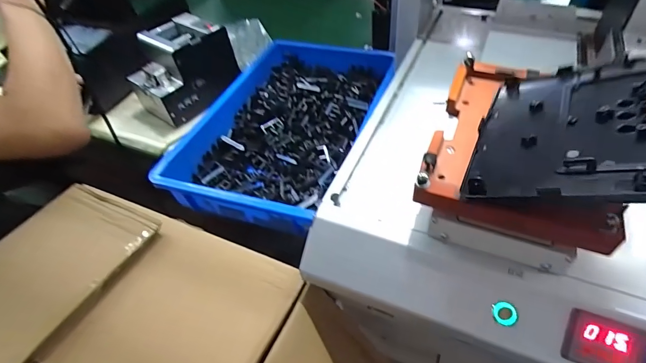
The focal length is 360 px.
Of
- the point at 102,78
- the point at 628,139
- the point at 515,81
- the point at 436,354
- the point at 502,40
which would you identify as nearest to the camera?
the point at 628,139

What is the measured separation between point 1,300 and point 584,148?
0.671m

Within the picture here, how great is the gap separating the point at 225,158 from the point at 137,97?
32.4 centimetres

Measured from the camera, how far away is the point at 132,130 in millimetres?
768

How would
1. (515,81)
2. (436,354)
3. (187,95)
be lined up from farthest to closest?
1. (187,95)
2. (436,354)
3. (515,81)

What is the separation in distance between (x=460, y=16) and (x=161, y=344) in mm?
719

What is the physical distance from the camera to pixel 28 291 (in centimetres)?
50.8

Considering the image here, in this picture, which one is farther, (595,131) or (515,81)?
(515,81)

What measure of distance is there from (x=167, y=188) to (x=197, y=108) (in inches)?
10.60

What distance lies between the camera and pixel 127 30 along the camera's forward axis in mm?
896

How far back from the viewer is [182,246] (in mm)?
500

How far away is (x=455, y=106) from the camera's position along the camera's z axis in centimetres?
38.4

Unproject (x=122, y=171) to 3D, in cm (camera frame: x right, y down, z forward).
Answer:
(-58.4, -3.1, 108.4)

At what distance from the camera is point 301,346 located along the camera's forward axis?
1.258 feet

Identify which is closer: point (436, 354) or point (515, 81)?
point (515, 81)

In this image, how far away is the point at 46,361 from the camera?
0.373m

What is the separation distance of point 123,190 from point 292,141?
0.741m

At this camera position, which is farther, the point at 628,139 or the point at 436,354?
the point at 436,354

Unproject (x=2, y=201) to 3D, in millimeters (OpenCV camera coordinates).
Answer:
(-627, 39, 743)

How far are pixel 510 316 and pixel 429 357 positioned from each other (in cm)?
34.1

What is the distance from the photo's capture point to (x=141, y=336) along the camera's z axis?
19.18 inches

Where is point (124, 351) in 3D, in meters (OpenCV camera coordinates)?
(-0.248, 0.214, 0.468)

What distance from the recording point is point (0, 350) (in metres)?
0.501
